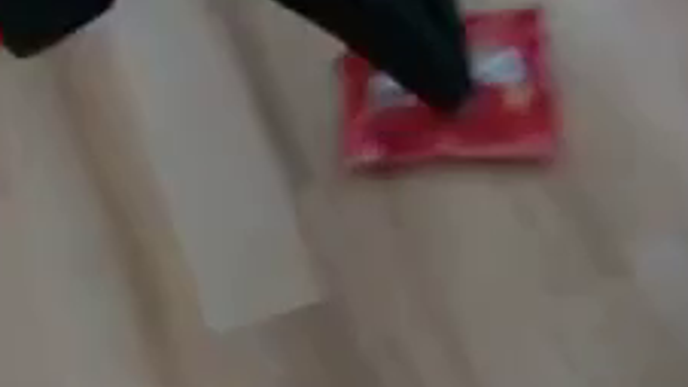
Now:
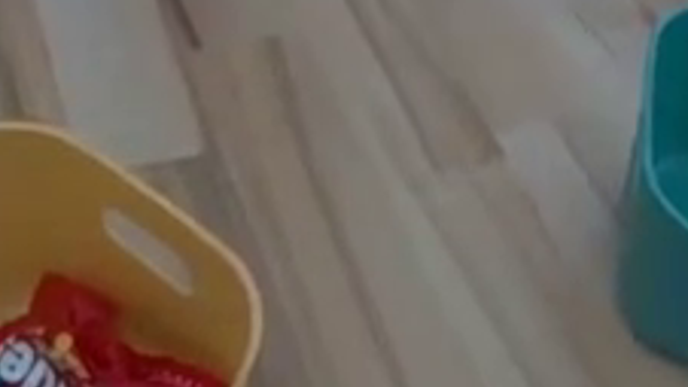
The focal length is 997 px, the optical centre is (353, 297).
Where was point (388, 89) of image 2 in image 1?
[503, 207]
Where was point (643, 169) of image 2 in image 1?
out of view
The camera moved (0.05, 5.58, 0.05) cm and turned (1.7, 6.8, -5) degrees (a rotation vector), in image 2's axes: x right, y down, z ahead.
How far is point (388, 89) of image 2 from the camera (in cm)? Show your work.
In image 1: (503, 207)
Lens distortion: small
Corrected for the turn = (503, 207) rotated by (-1.7, -6.8, 5) degrees = (389, 246)
Parallax in y = 246 - 89 = 157 px
Pixels from centre = 246 - 297 = -51 px
Depth = (focal length × move down - pixels from centre × move ahead) / parallax = (997 × 5.58 - (-51) × 0.05) / 157 = (5563.26 - (-2.55)) / 157 = 5565.81 / 157 = 35.5 cm
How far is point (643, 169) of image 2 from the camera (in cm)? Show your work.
In image 1: out of view, so can't triangulate
Depth ≈ 25.2 cm
